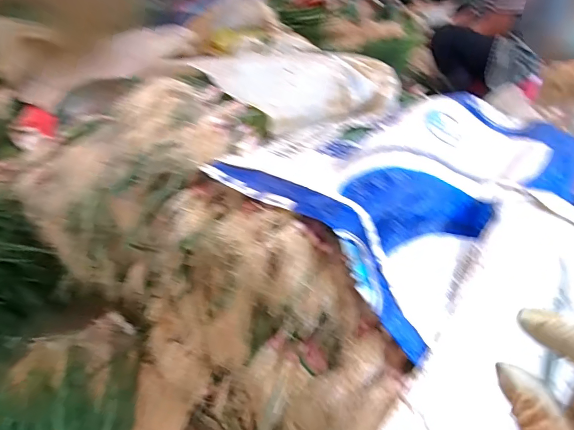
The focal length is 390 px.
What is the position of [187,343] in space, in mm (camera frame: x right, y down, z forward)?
(-175, 229, 722)

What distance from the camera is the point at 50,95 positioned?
131.1 centimetres

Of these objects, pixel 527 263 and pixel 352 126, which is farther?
pixel 352 126

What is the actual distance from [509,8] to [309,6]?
138.3 cm

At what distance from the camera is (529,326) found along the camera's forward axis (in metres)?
0.158

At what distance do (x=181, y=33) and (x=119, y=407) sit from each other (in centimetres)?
116.5

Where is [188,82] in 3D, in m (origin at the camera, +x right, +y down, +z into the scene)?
(-0.159, -0.215, 0.657)

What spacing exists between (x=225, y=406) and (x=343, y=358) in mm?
293

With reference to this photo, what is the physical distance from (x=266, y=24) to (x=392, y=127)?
1.030 meters

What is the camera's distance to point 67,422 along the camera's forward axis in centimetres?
69.1

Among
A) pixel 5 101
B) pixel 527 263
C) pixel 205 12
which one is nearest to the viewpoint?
pixel 527 263

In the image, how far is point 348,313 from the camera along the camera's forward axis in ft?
1.740

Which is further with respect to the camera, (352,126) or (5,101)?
(5,101)

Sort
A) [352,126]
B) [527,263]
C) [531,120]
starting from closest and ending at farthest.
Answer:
[527,263] → [352,126] → [531,120]

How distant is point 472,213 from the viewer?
0.604 metres

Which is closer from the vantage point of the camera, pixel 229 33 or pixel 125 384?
pixel 125 384

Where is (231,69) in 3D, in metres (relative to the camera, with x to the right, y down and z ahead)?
(-0.095, -0.254, 0.699)

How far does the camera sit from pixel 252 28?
1486 millimetres

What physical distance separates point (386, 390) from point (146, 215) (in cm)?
42.6

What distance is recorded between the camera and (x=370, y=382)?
1.604 feet

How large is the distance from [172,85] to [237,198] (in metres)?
0.240

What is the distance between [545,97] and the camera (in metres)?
1.667

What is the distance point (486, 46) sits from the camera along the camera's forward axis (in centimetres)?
141.9
